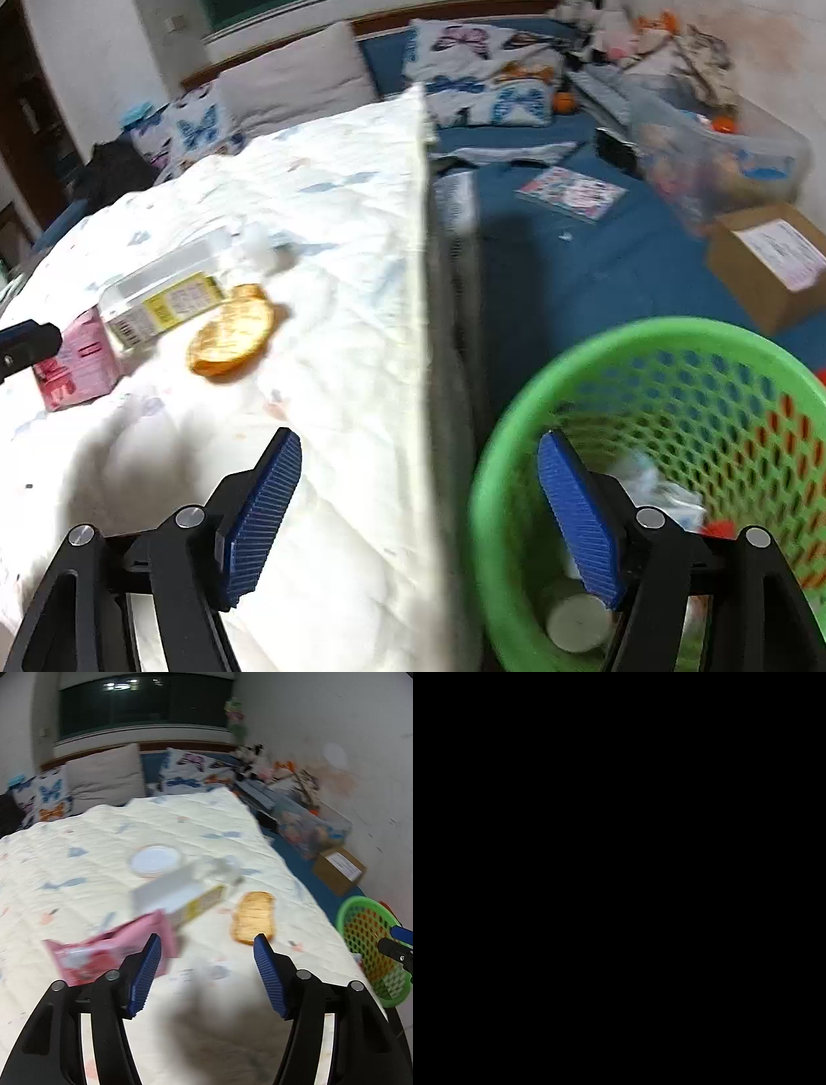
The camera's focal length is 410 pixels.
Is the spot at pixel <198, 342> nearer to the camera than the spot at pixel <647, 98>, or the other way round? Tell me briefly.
the spot at pixel <198, 342>
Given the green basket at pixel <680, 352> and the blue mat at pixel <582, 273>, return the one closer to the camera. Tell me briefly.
Closer: the green basket
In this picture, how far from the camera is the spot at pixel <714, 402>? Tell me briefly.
Estimated at 25.7 centimetres.
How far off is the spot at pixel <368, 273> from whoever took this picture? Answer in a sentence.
Its depth is about 27.9 centimetres.
